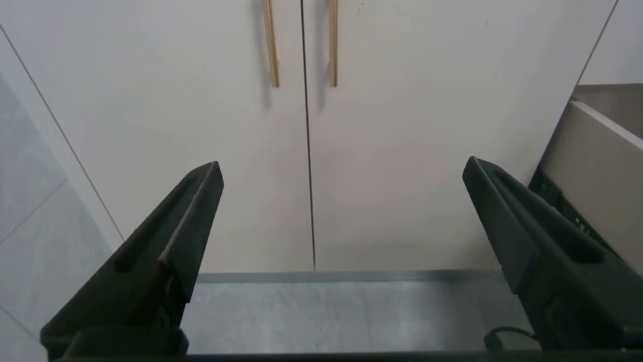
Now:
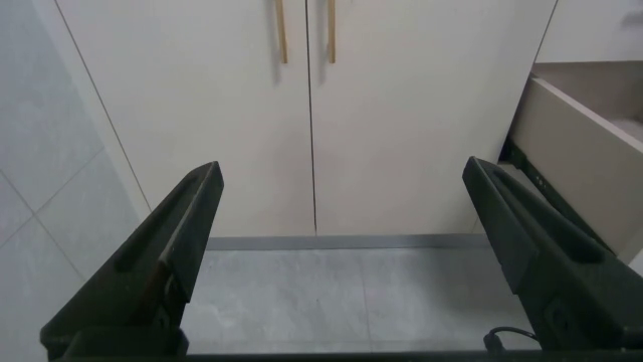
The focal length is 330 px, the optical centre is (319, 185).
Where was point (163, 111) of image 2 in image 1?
[134, 139]
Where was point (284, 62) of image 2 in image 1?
[276, 86]
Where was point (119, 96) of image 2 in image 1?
[80, 122]
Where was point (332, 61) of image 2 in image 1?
[333, 85]
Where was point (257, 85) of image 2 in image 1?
[244, 111]
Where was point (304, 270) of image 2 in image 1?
[302, 307]
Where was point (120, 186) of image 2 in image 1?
[88, 221]
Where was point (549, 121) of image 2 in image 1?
[595, 156]
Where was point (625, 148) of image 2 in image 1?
out of view
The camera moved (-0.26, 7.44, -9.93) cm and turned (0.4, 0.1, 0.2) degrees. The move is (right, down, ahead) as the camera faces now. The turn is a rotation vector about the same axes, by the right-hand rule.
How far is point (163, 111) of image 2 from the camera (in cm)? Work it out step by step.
Same point in image 1: (134, 139)
Lens distortion: small
Corrected for the turn = (134, 139) rotated by (-0.4, -0.1, -0.2) degrees = (133, 142)
Parallax in y = 142 − 111 = 31 px
Pixels from centre = 142 − 185 = -43 px
Depth = (focal length × move down − pixels from centre × move ahead) / parallax = (330 × 7.44 − (-43) × (-9.93)) / 31 = (2455.2 − 426.99) / 31 = 2028.21 / 31 = 65.4 cm
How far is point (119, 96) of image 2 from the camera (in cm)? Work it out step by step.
Same point in image 1: (80, 122)
Lens distortion: small
Corrected for the turn = (80, 122) rotated by (-0.4, -0.1, -0.2) degrees = (79, 125)
Parallax in x = 79 − 119 = -40 px
Pixels from centre = 79 − 319 = -240 px
Depth = (focal length × move right − pixels from centre × move ahead) / parallax = (330 × (-0.26) − (-240) × (-9.93)) / (-40) = (-85.8 − 2383.2) / (-40) = -2469 / (-40) = 61.7 cm
